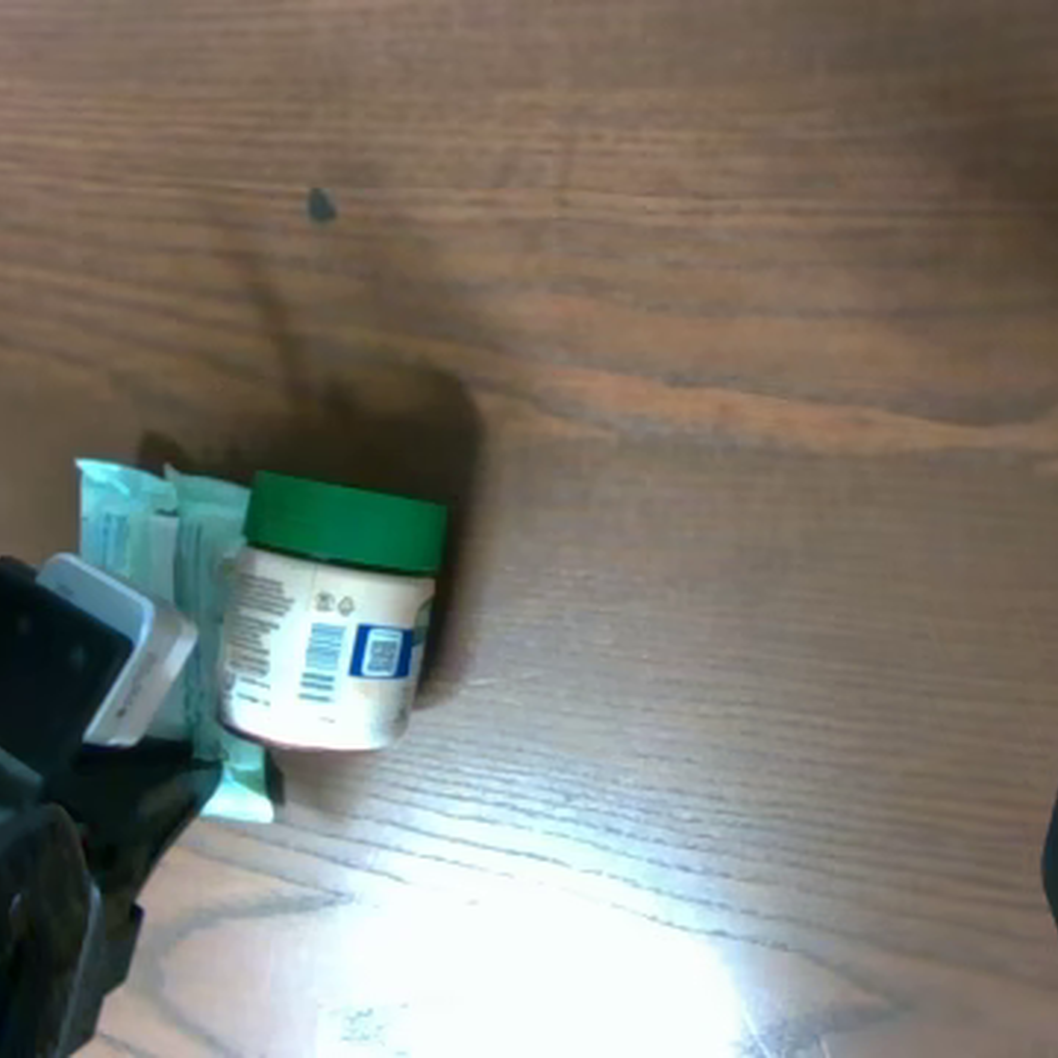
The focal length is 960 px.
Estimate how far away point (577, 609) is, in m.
0.340
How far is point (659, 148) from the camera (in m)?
0.340
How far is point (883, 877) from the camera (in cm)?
31.3
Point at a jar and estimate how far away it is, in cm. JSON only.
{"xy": [339, 556], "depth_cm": 29.5}
